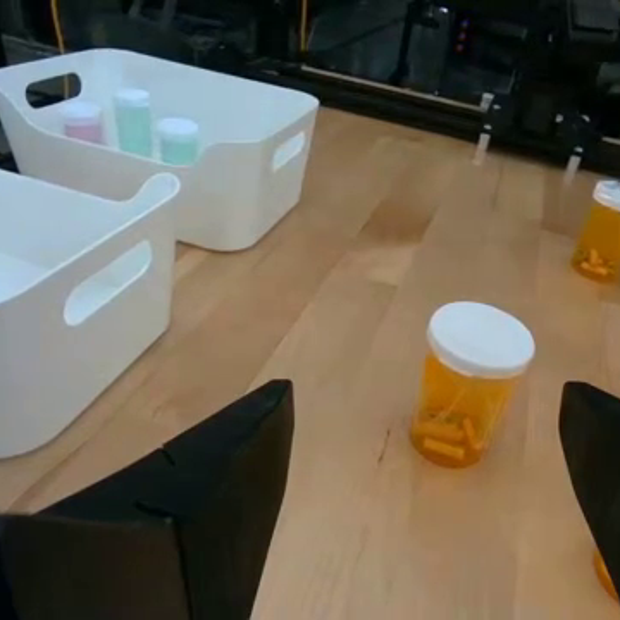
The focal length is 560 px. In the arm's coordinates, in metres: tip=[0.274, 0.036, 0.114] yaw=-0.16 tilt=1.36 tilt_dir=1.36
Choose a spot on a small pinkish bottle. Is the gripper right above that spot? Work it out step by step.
Small pinkish bottle: at (81, 112)
Where the gripper would land: below the image
Gap right in the image ~ -0.204 m
Gap up in the image ~ 0.309 m
Image right, in the arm's axes = (cos(yaw), sin(yaw)) = (cos(-0.16), sin(-0.16)) = (0.987, -0.159)
Image up, in the arm's axes = (-sin(yaw), cos(yaw)) = (0.159, 0.987)
Move = gap right * image right + gap up * image up = -0.204 * (0.987, -0.159) + 0.309 * (0.159, 0.987) = (-0.152, 0.337) m
Target = tip + move = (0.274, 0.036) + (-0.152, 0.337) = (0.122, 0.373) m
Length of the move = sqrt((-0.152)**2 + 0.337**2) = 0.370 m
Lined up (within 0.02 m)? 0.370 >= 0.02, so no
